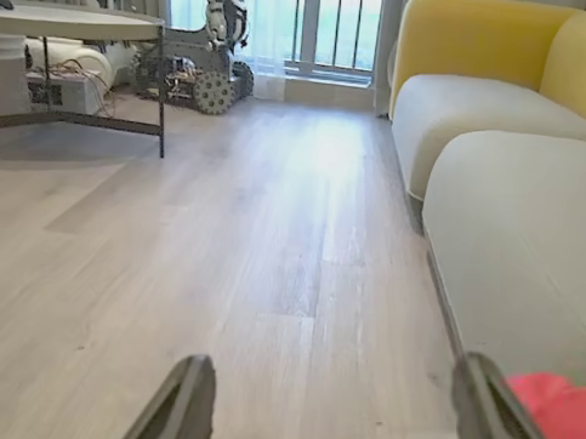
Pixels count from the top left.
**What is the distance between the camera and pixel x=111, y=51 in m? Round it. Digits only.**
3.3

**What is the distance between the camera and pixel x=450, y=275 in m? Round it. Digits only.**
1.2

**What is the distance between the camera and pixel x=223, y=146 in m? Round it. Digits only.**
2.6

**What is the distance between the camera and pixel x=188, y=30 in m? Round it. Digits only.**
3.2

**What is the distance between the camera and pixel x=504, y=234 in m? Round it. Digits only.**
0.9

**What is the distance between the camera and pixel x=121, y=87 in m? Round it. Digits only.**
3.4

